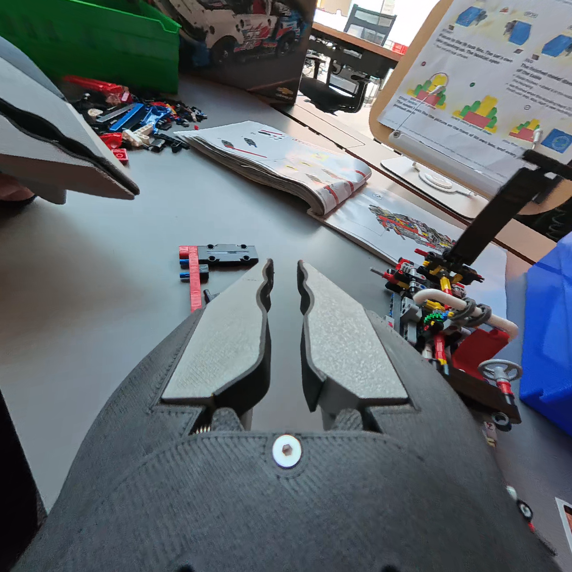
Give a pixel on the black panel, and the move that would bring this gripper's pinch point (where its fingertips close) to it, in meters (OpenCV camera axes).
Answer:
(227, 253), offset (-0.056, -0.017, 0.078)

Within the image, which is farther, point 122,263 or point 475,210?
point 475,210

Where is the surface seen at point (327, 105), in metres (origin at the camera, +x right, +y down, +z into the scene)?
(0.370, -1.622, 2.154)

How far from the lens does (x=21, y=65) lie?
5.74 inches

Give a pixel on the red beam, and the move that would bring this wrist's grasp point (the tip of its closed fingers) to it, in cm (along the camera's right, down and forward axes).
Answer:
[194, 278], offset (-7.7, 0.8, 5.0)

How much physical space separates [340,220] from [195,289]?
220 millimetres

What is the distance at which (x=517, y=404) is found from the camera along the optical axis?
21.0 centimetres

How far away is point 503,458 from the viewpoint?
0.176 m

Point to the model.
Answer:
(439, 309)

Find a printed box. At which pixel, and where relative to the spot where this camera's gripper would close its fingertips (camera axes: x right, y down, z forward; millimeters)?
[247,40], offset (-90, -567, 415)

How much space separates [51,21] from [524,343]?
74.2 cm

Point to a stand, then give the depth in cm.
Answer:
(479, 77), 37.7 cm

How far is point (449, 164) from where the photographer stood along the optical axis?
1.287 feet

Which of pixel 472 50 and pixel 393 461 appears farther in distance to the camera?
pixel 472 50

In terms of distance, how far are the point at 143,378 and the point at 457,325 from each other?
0.216 meters

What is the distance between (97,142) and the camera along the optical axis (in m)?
0.154

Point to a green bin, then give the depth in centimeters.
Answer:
(93, 40), 37.8 centimeters

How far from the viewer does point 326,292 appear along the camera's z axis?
105 millimetres

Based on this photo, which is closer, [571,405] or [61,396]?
[61,396]

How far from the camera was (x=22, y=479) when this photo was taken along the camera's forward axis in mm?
123

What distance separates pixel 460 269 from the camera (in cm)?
22.9

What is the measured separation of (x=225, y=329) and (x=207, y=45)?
30.54 inches

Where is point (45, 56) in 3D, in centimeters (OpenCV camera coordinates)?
(-36.6, -34.9, 36.5)
